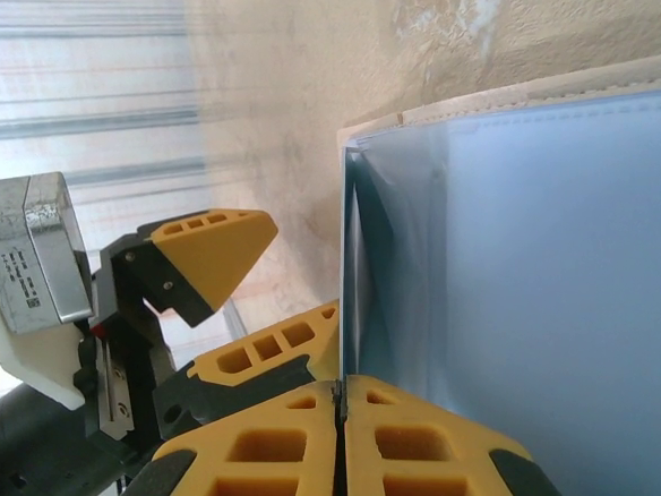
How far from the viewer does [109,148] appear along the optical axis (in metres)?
0.611

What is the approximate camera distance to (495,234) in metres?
0.094

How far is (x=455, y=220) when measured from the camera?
4.15 inches

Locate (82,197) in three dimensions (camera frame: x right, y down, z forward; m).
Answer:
(-0.344, -0.070, 0.620)

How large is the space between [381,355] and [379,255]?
0.031 metres

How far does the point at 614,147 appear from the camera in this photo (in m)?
0.068

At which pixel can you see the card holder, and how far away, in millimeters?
(524, 251), 88 millimeters

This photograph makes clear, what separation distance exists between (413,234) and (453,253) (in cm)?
1.7

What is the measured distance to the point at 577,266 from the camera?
3.02 inches

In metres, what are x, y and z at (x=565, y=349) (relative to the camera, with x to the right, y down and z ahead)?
(0.044, 0.019, 0.082)

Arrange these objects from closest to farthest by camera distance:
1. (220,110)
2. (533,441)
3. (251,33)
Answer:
(533,441) → (251,33) → (220,110)

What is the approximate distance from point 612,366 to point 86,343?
18.4cm

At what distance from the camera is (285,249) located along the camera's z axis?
0.285 m

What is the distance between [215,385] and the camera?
5.45 inches

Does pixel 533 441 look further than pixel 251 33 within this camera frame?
No

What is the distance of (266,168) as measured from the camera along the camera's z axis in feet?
0.957

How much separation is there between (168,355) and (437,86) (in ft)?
0.541

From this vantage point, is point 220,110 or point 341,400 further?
point 220,110
